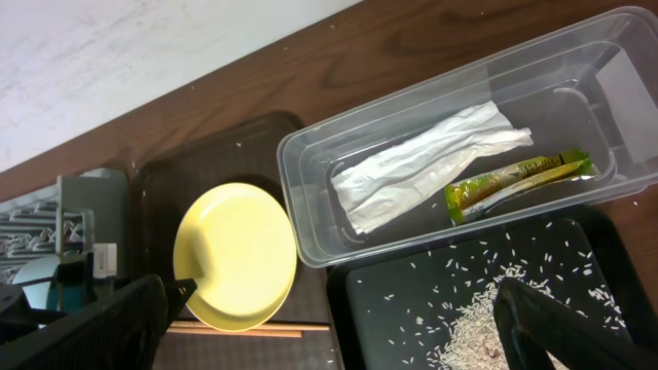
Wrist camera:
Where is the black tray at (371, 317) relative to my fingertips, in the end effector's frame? right by 5.0 centimetres / down by 22.0 centimetres / forward by 20.6 centimetres
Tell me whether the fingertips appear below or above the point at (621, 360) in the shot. above
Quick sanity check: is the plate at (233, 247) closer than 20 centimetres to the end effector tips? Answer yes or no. no
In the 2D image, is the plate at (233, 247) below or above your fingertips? above
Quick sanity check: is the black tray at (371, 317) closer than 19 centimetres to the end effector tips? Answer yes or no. no
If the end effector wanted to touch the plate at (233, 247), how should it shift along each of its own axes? left by 12.5 centimetres / down by 19.1 centimetres / forward by 29.7 centimetres
